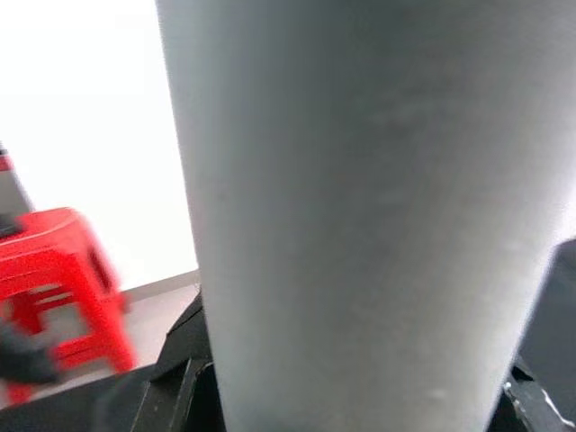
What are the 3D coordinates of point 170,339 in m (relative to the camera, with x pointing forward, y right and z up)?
(0.069, -0.023, -0.025)

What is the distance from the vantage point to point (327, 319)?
49 mm

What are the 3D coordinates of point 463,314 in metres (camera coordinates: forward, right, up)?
(0.050, 0.025, -0.014)

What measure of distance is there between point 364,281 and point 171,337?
43 mm

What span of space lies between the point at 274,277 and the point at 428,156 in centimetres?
2.5

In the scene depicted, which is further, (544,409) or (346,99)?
(544,409)

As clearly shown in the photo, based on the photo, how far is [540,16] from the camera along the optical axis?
0.119 ft

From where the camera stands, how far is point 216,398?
0.066m

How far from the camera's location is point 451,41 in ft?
0.121

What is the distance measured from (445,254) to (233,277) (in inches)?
1.16

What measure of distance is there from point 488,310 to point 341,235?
0.026m

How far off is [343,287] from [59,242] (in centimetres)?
95.6

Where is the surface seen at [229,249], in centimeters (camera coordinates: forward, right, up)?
(5.2, -0.8, -0.5)

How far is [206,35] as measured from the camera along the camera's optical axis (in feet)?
0.135

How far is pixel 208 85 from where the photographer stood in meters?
0.044

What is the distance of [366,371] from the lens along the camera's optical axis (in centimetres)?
5.3

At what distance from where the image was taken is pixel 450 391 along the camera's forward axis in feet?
0.185

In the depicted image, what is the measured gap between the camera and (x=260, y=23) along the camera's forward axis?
3.8cm

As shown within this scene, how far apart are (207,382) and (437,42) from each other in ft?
0.203
